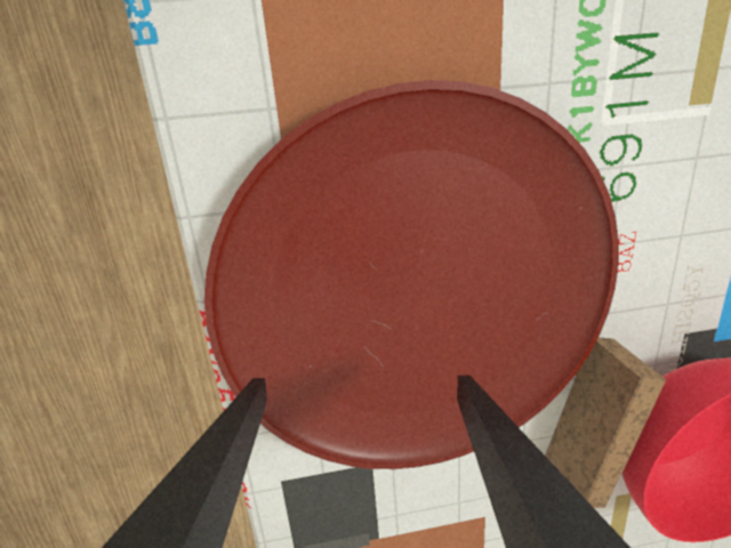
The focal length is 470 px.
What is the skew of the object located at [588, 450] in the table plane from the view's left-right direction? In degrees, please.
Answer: 80°
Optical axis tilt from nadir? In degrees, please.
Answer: 25°
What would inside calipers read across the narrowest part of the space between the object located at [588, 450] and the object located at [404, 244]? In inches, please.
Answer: 0.3 inches
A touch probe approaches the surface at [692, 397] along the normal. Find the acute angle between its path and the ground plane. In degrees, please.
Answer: 4°
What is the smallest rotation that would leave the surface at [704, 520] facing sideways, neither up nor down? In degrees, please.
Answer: 6°
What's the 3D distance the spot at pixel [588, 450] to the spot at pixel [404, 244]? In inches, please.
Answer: 5.1 inches
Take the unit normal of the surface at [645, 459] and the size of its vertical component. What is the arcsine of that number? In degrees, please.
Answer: 2°
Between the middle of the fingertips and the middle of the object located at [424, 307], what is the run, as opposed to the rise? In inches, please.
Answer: 1.3 inches
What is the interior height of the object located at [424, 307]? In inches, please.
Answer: 0.4 inches
